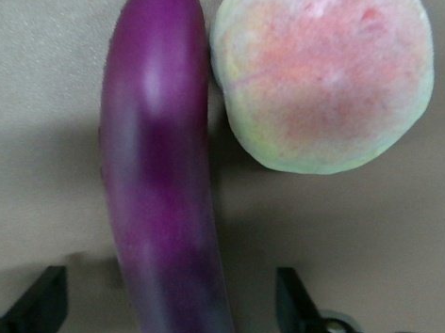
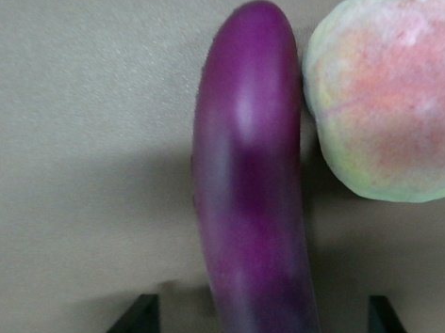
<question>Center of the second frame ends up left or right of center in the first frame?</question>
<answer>left</answer>
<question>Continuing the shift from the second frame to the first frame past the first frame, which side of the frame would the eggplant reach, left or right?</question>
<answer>left</answer>
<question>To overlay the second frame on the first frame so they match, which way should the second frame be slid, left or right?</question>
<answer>left</answer>
